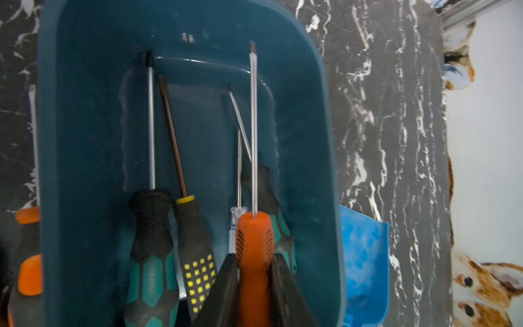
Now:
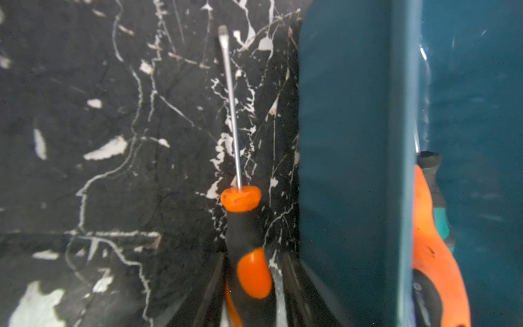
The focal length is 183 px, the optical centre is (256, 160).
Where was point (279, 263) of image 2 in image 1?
hidden
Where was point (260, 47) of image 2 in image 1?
hidden
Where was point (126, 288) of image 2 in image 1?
out of view
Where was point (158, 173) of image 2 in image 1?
out of view
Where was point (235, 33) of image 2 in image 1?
hidden
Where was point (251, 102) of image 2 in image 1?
hidden
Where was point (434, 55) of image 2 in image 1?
[275, 86]
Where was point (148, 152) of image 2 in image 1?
out of view
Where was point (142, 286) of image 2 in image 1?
out of view
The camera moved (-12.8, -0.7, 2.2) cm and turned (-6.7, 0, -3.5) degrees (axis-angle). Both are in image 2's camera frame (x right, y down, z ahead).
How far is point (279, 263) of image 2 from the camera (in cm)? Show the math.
In image 1: hidden, so can't triangulate
Depth ≈ 11.3 cm
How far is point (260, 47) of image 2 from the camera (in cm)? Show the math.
In image 1: hidden, so can't triangulate
Depth ≈ 10.2 cm
